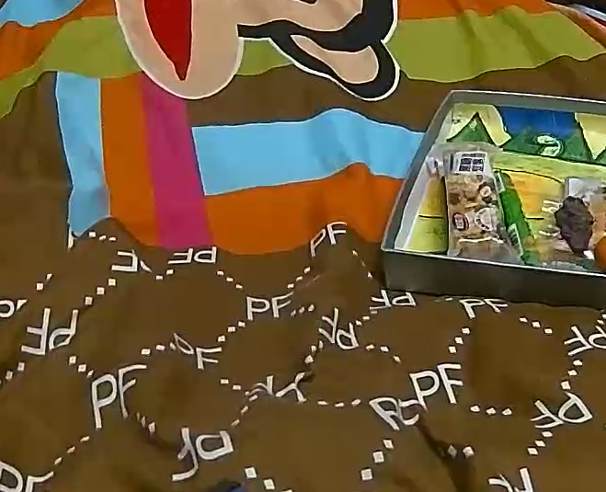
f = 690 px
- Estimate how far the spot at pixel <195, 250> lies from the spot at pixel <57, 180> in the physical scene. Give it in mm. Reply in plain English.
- Between the spot at pixel <57, 180> and the spot at pixel <195, 250>, the distance is 124 mm.
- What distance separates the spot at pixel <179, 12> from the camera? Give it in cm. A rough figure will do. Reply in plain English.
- Looking through the camera, the spot at pixel <179, 12> is about 65 cm away.
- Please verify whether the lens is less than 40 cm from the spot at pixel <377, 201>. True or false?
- false
